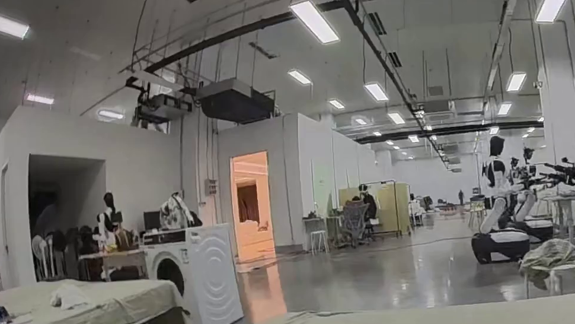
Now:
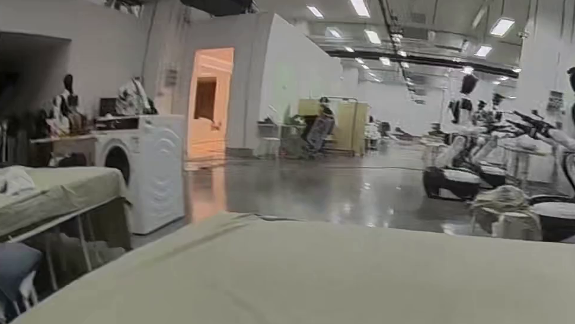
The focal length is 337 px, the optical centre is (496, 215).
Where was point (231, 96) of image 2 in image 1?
[272, 197]
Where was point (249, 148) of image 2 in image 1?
[298, 244]
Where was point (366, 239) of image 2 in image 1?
[419, 321]
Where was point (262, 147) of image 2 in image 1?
[311, 241]
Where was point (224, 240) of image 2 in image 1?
out of view
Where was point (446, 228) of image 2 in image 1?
[505, 291]
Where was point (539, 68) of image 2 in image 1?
[560, 113]
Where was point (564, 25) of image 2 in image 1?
[573, 65]
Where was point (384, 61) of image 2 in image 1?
[413, 138]
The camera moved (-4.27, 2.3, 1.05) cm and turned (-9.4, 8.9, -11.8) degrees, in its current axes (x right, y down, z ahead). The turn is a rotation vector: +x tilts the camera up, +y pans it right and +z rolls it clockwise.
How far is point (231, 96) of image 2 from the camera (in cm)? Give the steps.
Match in image 1: (272, 197)
Lens distortion: too large to triangulate
Estimated depth ≈ 537.0 cm
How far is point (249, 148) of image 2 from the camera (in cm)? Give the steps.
Match in image 1: (298, 244)
Lens distortion: too large to triangulate
Estimated depth ≈ 576.9 cm
